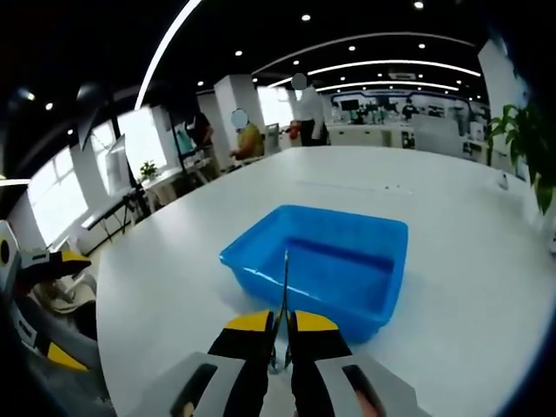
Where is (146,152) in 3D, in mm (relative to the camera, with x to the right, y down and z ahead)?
(-3084, -1601, 3174)

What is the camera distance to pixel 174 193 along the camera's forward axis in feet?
8.162

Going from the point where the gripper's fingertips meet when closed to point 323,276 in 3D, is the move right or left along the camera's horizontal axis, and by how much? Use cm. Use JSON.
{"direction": "right", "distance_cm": 4.4}

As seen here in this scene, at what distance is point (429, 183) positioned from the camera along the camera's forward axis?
336 mm

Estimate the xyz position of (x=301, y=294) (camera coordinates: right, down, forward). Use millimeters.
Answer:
(15, 53, 126)

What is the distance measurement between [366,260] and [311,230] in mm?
81

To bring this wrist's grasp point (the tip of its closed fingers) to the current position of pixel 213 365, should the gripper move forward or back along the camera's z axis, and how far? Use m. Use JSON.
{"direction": "back", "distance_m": 0.079}

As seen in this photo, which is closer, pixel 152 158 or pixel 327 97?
pixel 152 158

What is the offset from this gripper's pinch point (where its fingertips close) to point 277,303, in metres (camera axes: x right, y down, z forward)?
(-0.007, 0.020, 0.046)

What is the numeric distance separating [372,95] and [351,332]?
5.935 meters

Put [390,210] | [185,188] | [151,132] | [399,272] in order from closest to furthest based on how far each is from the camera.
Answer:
[399,272]
[390,210]
[185,188]
[151,132]

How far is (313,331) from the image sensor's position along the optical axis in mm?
78

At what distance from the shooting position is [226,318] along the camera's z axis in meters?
0.171

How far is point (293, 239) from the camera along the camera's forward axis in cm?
25.8

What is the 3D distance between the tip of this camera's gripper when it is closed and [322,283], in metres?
0.075

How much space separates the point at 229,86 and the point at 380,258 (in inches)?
169.39

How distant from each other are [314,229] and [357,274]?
0.080 metres

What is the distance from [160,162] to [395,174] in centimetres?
459.8

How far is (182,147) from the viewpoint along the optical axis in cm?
148.3

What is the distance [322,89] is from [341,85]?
69.2 centimetres

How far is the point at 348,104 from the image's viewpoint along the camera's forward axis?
424.0 centimetres

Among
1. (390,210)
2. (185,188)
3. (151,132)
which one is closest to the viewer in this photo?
(390,210)

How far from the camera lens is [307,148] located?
0.968 m

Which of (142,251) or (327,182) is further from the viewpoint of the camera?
(327,182)

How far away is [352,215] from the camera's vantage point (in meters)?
0.198

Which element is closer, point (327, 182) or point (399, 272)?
point (399, 272)

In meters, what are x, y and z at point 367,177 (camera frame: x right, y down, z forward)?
(0.226, -0.114, 0.426)
